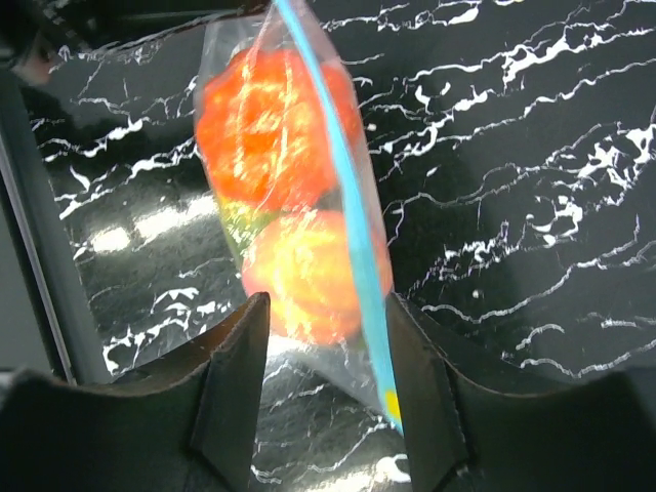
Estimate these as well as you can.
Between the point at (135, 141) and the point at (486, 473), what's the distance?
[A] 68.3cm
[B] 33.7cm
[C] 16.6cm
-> B
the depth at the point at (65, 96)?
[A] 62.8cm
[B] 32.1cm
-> B
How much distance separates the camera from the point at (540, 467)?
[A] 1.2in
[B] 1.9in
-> B
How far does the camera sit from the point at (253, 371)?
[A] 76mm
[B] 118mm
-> B
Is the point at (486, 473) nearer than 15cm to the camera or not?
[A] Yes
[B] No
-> A
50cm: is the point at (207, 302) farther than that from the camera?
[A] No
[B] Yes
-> A
